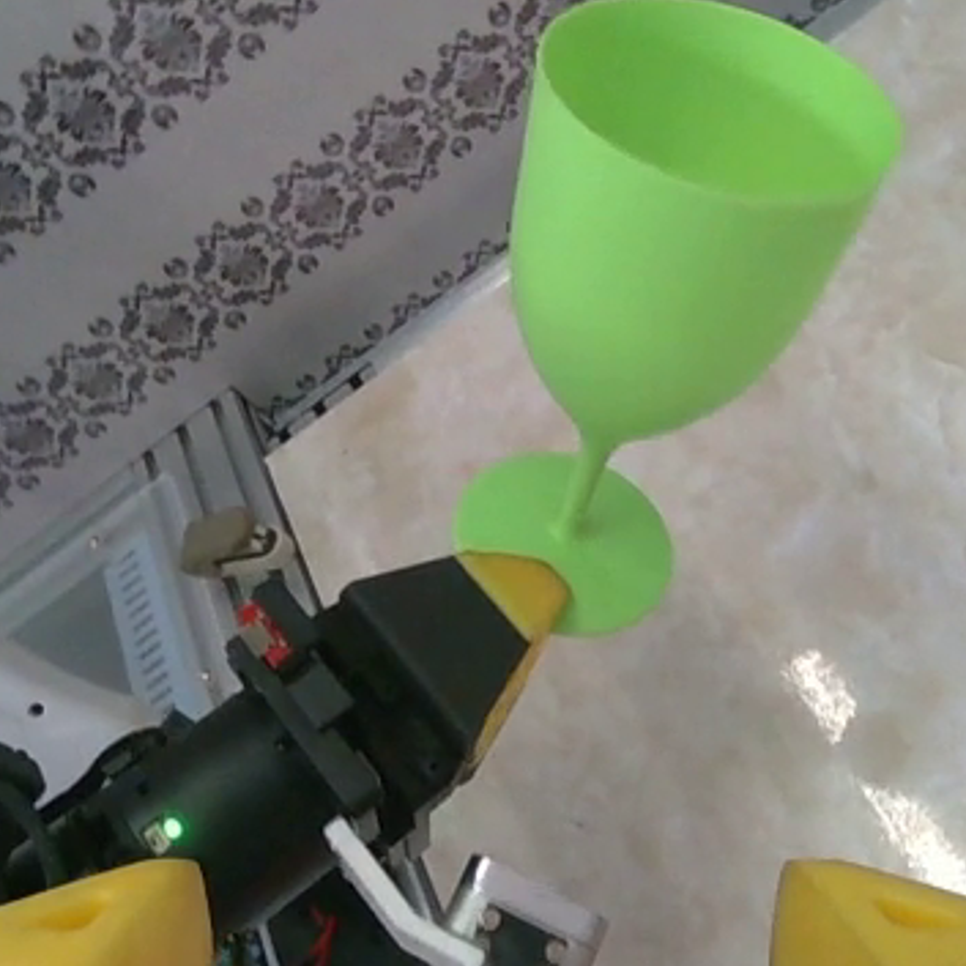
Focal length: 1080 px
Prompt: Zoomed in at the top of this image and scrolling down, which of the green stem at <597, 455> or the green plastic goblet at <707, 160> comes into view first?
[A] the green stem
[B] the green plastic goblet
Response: B

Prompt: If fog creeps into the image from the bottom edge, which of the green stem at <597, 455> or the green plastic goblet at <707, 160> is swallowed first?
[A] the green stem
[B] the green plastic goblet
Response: A

